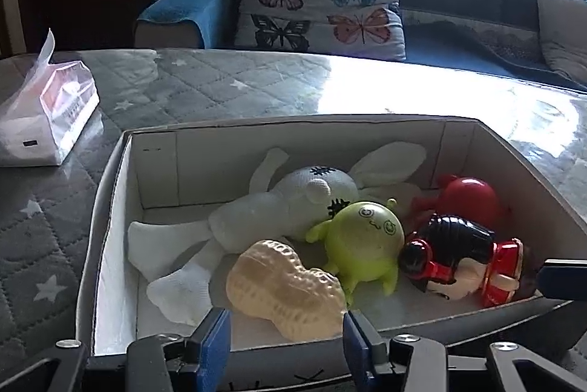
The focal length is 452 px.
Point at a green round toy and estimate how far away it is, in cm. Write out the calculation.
Position in the image: (360, 239)
Edge pixels: (339, 210), (392, 293)
Apparent size = sqrt((392 - 339)**2 + (293 - 210)**2) = 98 px
True size ~ 5.9 cm
Distance from the camera = focal length * true size / apparent size = 452 * 5.9 / 98 = 27.2 cm
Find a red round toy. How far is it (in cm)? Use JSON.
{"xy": [470, 197], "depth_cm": 29.9}
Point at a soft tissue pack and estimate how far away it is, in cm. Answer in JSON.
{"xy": [43, 127], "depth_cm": 35.5}
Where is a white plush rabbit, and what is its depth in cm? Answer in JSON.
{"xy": [284, 197], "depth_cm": 29.1}
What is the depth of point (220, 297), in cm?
26.8
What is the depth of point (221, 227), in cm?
28.3
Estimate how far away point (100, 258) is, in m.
0.200
